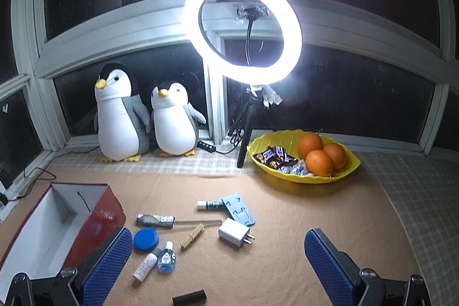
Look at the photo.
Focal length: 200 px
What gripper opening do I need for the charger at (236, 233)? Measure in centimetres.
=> 4.0 centimetres.
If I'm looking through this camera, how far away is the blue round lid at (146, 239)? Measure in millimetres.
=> 355 millimetres.
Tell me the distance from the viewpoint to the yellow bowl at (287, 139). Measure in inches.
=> 22.4 inches.
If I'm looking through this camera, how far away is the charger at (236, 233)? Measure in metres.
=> 0.348 metres.
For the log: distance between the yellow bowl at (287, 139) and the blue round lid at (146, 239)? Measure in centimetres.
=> 45.7 centimetres.
